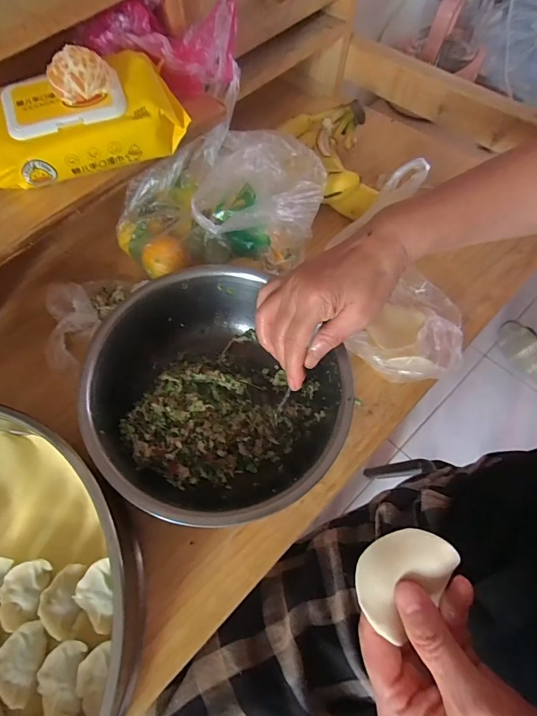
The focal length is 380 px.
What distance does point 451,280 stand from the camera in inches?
18.34

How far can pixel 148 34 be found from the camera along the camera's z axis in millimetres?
332

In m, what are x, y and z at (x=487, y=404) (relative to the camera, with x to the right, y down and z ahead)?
(0.609, 0.134, 1.151)

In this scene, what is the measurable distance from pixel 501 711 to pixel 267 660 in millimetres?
219

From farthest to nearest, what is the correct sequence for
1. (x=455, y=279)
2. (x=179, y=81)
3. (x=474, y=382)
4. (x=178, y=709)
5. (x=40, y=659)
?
1. (x=474, y=382)
2. (x=455, y=279)
3. (x=179, y=81)
4. (x=178, y=709)
5. (x=40, y=659)

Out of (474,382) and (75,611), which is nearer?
(75,611)

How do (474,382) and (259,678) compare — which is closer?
(259,678)

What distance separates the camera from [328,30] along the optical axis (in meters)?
0.525

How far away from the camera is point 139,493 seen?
0.276 m

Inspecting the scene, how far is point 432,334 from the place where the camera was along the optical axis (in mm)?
383

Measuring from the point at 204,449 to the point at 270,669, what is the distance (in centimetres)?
20.4

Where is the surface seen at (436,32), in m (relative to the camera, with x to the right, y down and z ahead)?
(0.308, -0.609, 0.760)

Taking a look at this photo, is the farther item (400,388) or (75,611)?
(400,388)

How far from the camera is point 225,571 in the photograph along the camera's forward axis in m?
0.325

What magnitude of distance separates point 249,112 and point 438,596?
68.6 cm

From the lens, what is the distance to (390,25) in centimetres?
84.1

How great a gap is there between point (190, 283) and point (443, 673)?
324 millimetres

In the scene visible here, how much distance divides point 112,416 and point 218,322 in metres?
0.146

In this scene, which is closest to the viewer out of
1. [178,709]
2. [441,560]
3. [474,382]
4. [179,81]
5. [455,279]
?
[441,560]

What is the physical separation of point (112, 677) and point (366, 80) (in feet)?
2.377

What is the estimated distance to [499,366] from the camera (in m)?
1.175

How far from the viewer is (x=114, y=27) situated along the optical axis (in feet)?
1.074

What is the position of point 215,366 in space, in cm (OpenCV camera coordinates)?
(-5.8, 1.0, 39.7)
